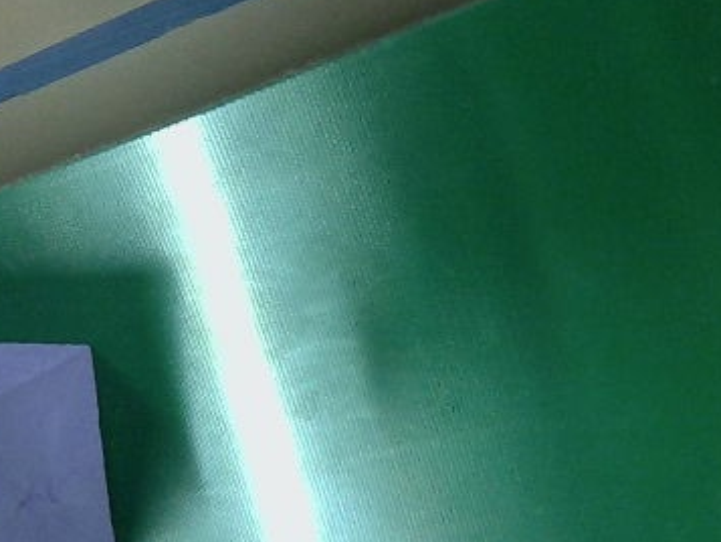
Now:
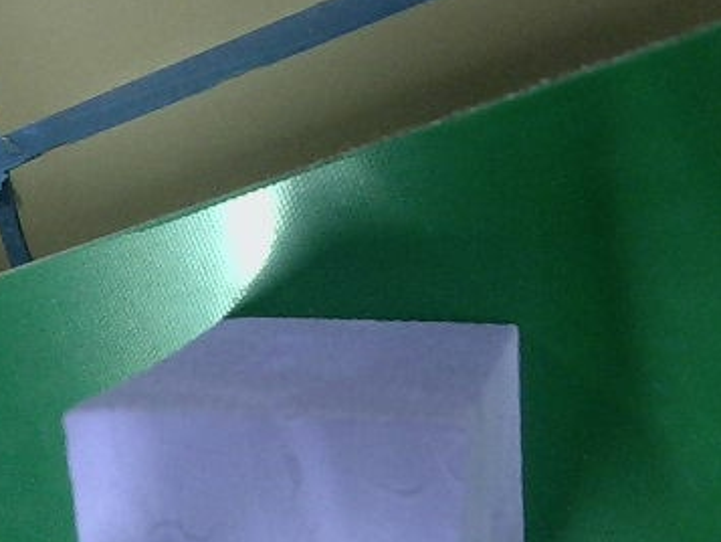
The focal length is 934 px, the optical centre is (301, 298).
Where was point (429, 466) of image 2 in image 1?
moved
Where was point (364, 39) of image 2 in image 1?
out of view
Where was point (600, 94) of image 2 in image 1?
[515, 17]
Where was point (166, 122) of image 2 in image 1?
[116, 71]
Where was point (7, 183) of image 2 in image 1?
out of view
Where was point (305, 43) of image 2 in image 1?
out of view
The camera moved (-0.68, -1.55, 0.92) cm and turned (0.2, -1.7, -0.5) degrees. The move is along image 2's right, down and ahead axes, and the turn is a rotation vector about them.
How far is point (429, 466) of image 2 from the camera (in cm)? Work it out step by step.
Match in image 1: it moved, so can't triangulate
Depth by eye ≈ 12.4 cm
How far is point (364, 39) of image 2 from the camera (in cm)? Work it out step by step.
Match in image 1: out of view, so can't triangulate
Depth by eye ≈ 23.9 cm
